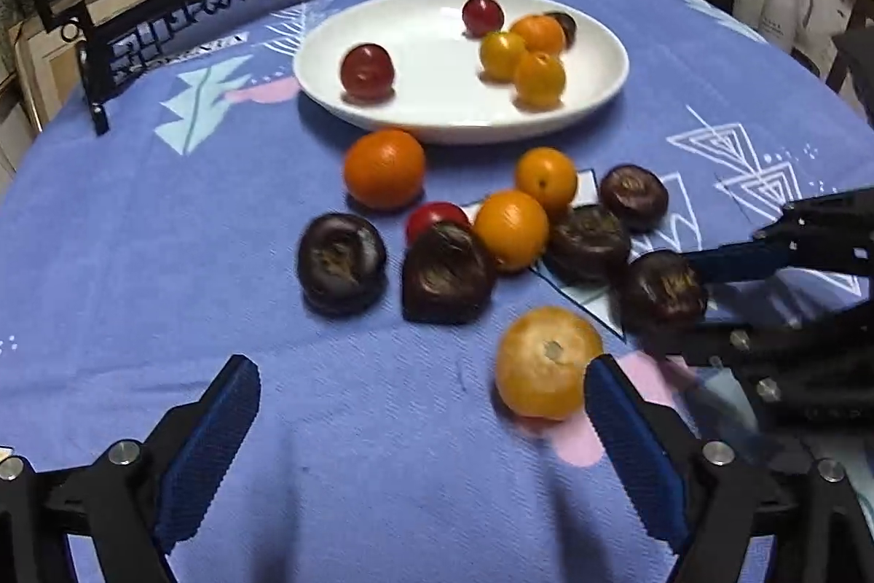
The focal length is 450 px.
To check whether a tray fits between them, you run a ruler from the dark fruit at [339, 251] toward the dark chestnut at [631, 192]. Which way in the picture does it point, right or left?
right

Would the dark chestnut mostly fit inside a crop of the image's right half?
yes

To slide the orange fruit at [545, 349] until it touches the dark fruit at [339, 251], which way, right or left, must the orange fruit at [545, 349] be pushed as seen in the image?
left

